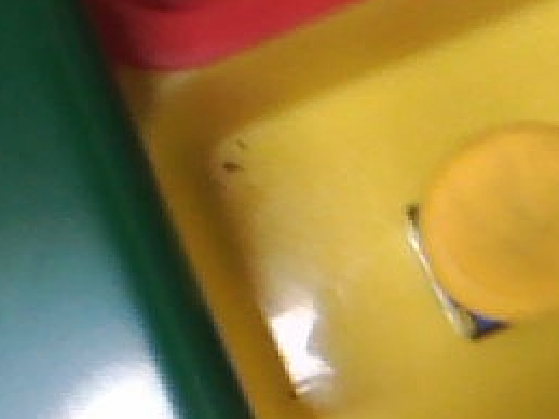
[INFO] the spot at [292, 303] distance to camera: 273 millimeters
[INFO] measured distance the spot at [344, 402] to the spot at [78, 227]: 91 millimeters
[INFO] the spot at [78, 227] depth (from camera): 215 millimeters
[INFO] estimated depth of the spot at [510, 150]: 202 millimeters
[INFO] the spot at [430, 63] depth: 282 millimeters
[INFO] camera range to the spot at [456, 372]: 270 millimeters
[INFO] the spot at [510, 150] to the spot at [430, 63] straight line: 84 millimeters
